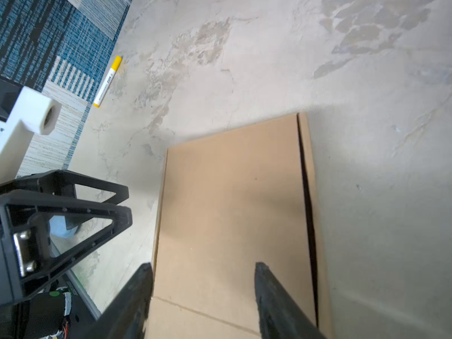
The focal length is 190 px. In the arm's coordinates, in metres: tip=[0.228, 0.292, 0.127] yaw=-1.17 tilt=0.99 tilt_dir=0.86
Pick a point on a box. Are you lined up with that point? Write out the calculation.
Box: at (227, 205)
Where the gripper would land if lowered vertically: (250, 268)
Error right in the picture ≈ -0.016 m
Error up in the picture ≈ 0.046 m
Picture right, in the arm's axes = (cos(yaw), sin(yaw)) = (cos(-1.17), sin(-1.17)) = (0.390, -0.921)
Picture up, in the arm's axes = (-sin(yaw), cos(yaw)) = (0.921, 0.390)
Move = error right × picture right + error up × picture up = -0.016 × (0.390, -0.921) + 0.046 × (0.921, 0.390) = (0.036, 0.033) m
Goal = tip + move = (0.228, 0.292) + (0.036, 0.033) = (0.264, 0.325) m
Length of the move = √(0.036² + 0.033²) = 0.049 m
Lined up (within 0.02 m)? 0.049 ≥ 0.02, so no
